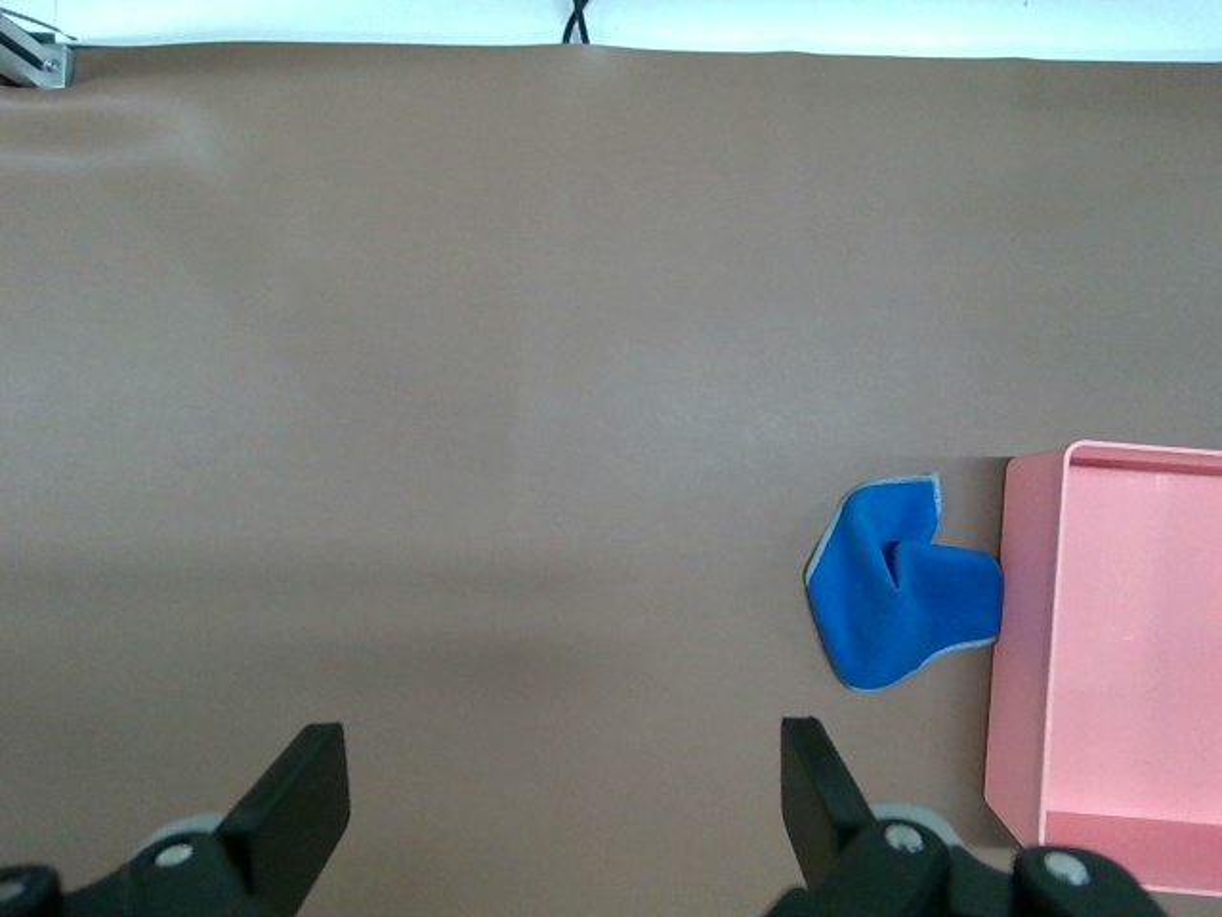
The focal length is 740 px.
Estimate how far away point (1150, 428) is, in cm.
63.3
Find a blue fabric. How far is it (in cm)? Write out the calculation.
Position in the image: (902, 600)
Edges: (861, 485), (933, 658)
Span in pixels = sqrt((933 - 861)^2 + (658 - 485)^2) = 187 px
Physical span ≈ 16.1 cm
Distance from the camera = focal length * physical span / span in pixels = 740 * 16.1 / 187 = 63.7 cm
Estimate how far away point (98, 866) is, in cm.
64.3
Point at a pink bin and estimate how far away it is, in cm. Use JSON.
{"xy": [1104, 711], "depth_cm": 62.8}
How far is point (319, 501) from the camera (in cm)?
64.5
